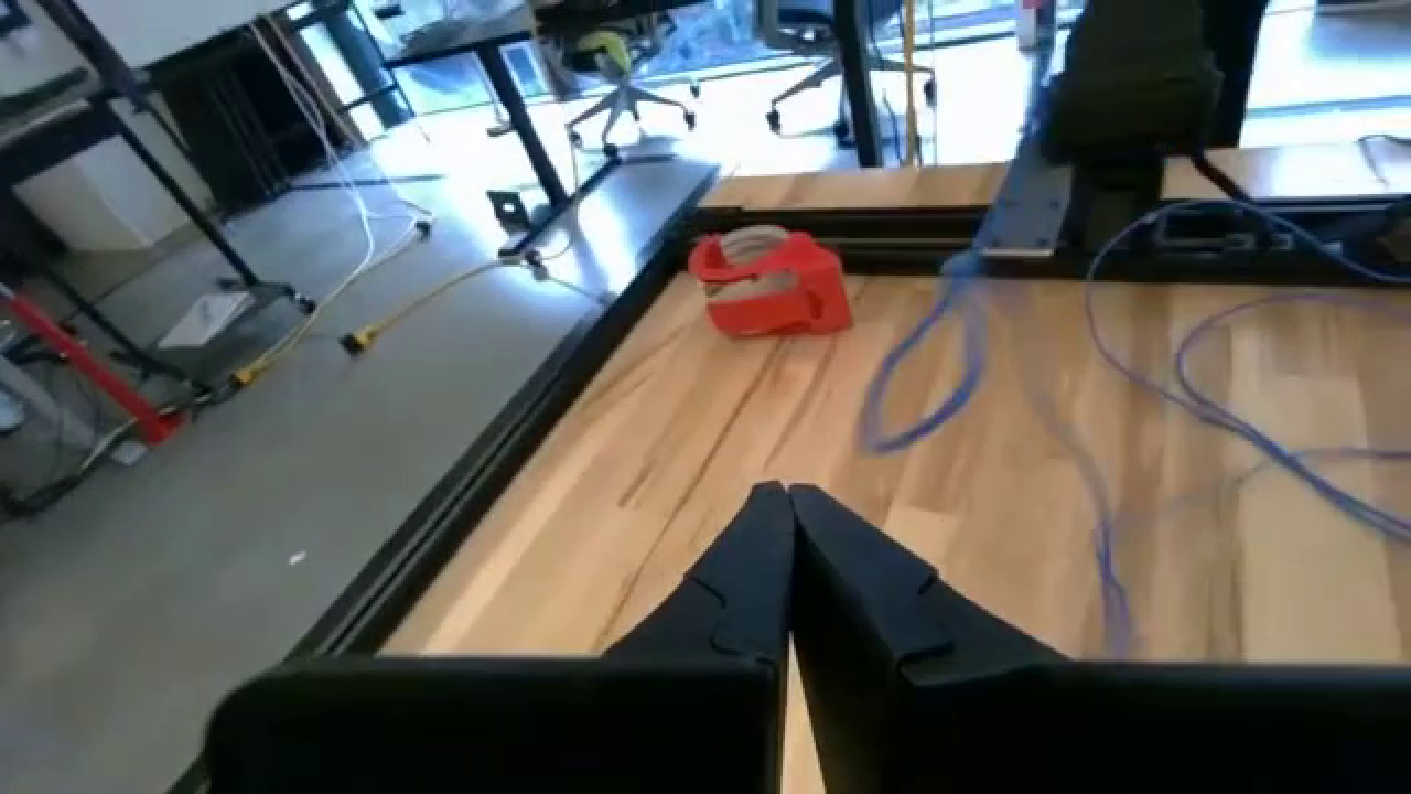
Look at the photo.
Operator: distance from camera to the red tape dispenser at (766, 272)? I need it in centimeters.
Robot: 53.1 centimeters.
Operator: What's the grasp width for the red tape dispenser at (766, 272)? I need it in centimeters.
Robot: 10.6 centimeters.
